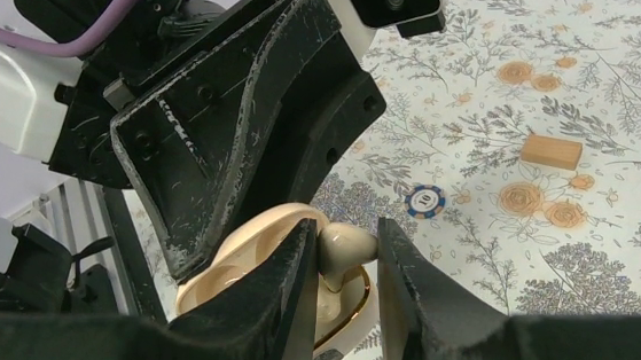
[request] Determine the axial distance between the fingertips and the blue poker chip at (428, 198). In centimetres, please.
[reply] 20.8
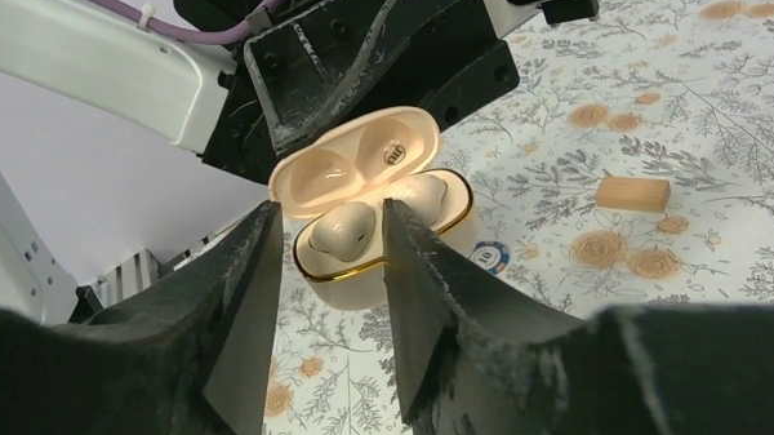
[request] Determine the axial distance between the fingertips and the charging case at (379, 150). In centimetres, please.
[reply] 2.2
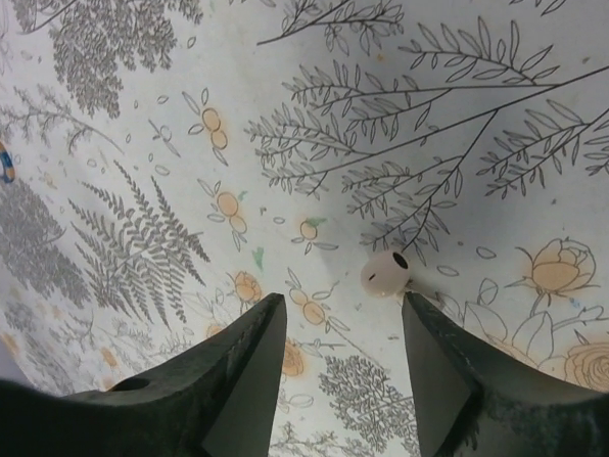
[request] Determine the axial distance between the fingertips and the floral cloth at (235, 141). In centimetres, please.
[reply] 6.2
